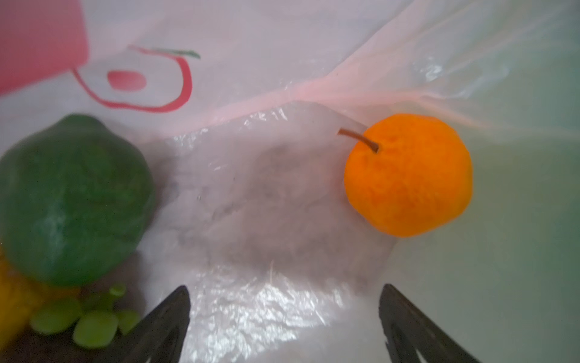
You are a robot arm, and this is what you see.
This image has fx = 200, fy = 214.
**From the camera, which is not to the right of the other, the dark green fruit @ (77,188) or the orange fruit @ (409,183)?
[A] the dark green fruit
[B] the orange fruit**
[A] the dark green fruit

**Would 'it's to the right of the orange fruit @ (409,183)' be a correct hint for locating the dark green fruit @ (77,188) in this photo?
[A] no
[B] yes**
[A] no

